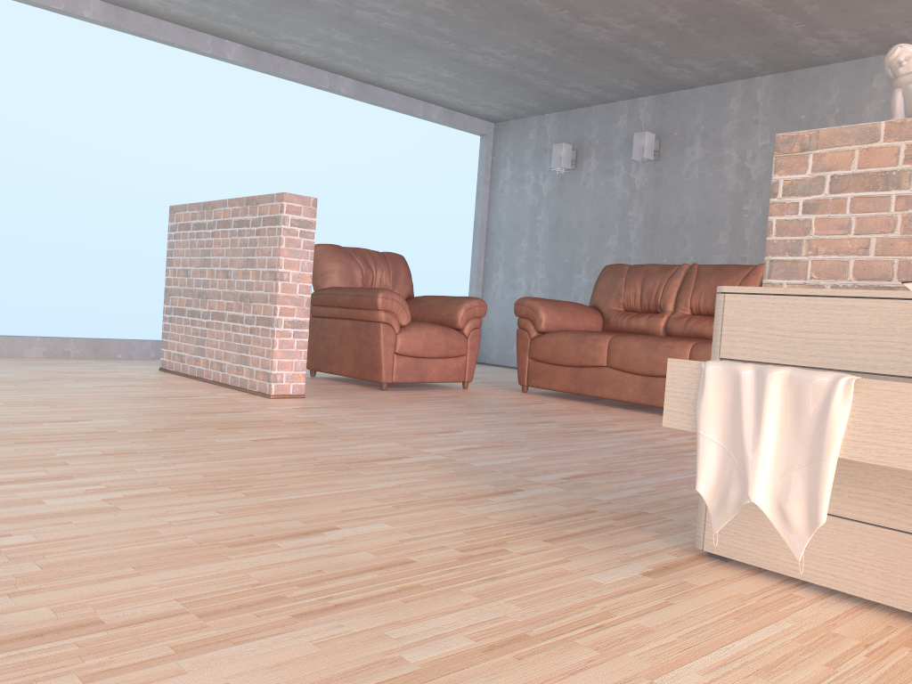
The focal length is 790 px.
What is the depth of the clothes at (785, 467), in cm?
145.7
